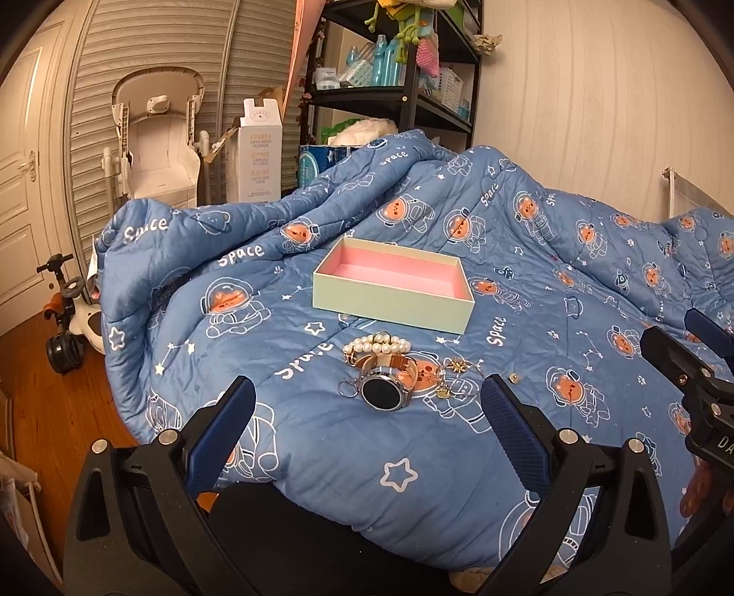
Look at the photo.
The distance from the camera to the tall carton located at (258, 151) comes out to 23.6 in.
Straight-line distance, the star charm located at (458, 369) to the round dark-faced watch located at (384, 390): 4.0 in.
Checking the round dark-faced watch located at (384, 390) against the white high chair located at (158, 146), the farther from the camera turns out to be the white high chair.
